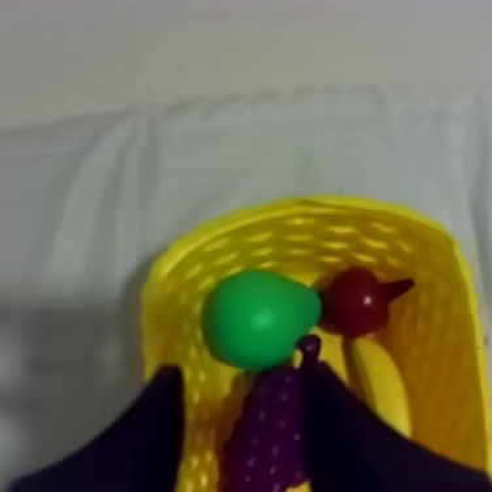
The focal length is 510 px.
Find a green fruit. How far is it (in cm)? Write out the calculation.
Position in the image: (262, 308)
Opposite edges: (205, 302), (300, 335)
Apparent span = sqrt((300 - 205)^2 + (335 - 302)^2) = 101 px
Physical span: about 7.0 cm
Distance from the camera = focal length * physical span / apparent span = 510 * 7.0 / 101 = 35.3 cm
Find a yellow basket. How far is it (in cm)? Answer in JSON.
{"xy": [298, 236], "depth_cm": 33.8}
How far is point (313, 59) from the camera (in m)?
0.426
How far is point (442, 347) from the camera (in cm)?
30.0
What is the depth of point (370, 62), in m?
0.426
